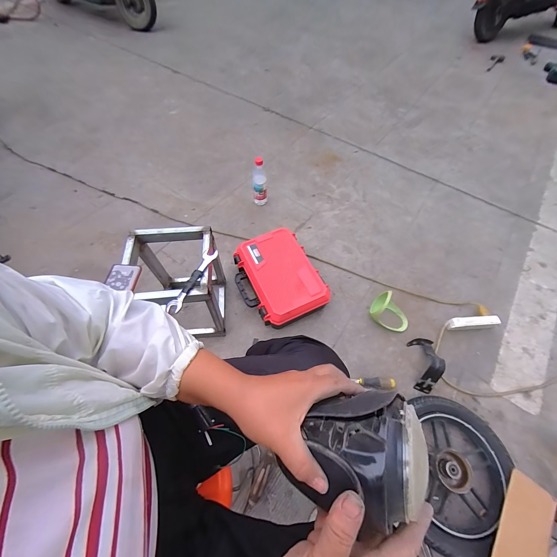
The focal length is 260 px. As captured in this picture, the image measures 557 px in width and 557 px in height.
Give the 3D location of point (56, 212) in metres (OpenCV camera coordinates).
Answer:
(-1.084, -0.325, 1.251)

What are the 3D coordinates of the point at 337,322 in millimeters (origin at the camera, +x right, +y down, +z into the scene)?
(224, 167, 969)

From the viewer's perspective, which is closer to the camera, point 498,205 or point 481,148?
point 498,205

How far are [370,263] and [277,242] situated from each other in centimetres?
43.7

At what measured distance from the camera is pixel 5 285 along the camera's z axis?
0.207m

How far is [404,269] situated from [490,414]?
579mm

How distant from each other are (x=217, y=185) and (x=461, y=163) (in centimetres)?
147.3

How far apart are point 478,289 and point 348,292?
555 mm

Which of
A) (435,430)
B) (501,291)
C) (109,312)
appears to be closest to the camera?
(109,312)

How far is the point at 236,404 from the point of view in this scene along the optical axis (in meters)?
0.265

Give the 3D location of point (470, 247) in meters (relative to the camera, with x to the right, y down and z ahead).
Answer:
(0.908, -0.145, 1.205)

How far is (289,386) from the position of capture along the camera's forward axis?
269mm

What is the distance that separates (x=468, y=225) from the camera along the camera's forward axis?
4.169 feet

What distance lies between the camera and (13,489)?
0.523 feet

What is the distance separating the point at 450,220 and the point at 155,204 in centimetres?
150.5

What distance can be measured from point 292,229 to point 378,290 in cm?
48.7

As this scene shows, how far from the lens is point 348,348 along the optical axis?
36.97 inches

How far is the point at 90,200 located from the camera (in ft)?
4.239

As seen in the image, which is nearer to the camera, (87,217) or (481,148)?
(87,217)

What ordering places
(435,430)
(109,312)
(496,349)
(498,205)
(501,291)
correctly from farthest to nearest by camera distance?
(498,205), (501,291), (496,349), (435,430), (109,312)

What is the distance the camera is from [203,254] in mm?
723

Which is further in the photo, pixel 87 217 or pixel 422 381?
pixel 87 217

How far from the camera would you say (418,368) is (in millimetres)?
896
